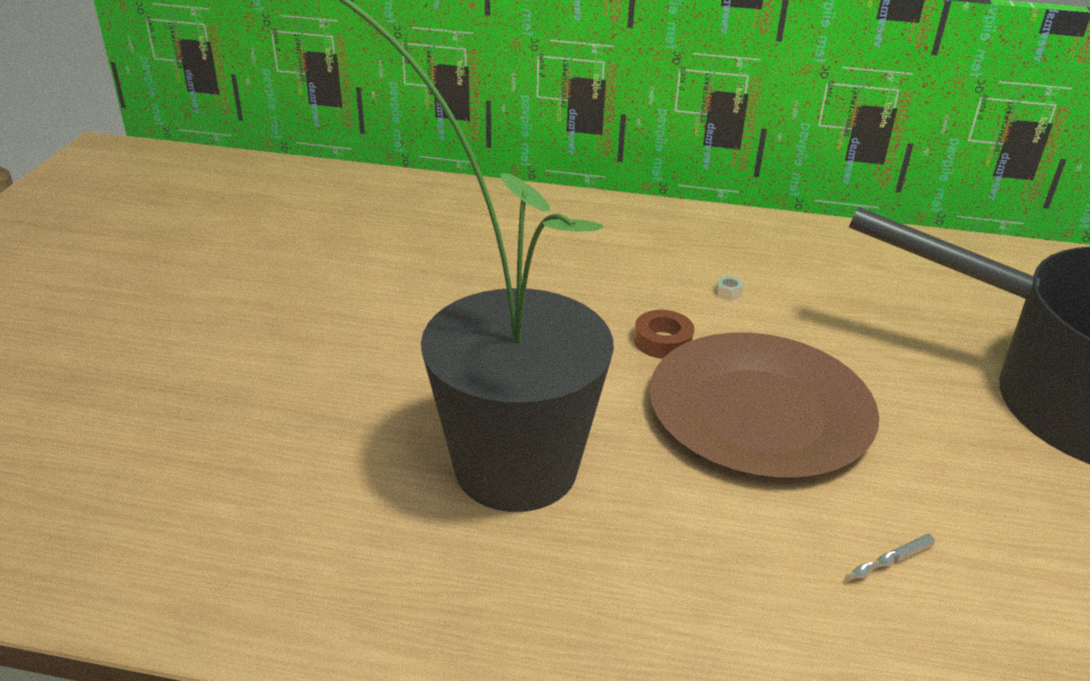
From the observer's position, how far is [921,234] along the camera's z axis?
91.0 cm

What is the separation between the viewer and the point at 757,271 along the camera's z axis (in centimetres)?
110.4

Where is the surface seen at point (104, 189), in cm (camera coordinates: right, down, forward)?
(-54.6, -18.7, 122.3)

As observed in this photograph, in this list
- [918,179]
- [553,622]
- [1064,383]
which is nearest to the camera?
[553,622]

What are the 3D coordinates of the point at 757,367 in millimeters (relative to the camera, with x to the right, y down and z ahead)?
(205, 26, 953)

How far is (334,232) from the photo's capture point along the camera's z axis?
1.15 meters

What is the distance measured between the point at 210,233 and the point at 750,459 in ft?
2.22

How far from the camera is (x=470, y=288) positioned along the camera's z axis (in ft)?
3.49

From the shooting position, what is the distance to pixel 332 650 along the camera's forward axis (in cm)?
68.7

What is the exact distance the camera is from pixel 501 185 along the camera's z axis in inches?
49.54

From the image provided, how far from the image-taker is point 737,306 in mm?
1046

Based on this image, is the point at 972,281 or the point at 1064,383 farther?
the point at 972,281

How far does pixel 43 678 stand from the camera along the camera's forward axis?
150.1cm

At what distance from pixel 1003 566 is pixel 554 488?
0.35m

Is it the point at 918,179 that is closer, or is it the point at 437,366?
the point at 437,366

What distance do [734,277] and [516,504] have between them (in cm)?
41.0

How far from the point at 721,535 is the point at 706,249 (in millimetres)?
444
